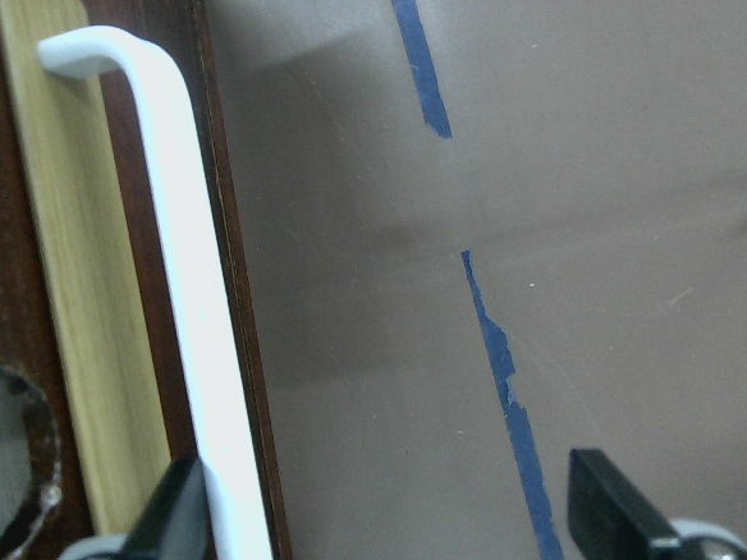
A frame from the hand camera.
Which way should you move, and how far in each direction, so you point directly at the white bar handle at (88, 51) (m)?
In the wrist camera view, aligning the jaws with the white bar handle at (88, 51) takes a move of 0.074 m to the left and 0.110 m up.
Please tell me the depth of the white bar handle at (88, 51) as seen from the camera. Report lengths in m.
The white bar handle at (88, 51) sits 0.146 m from the camera.
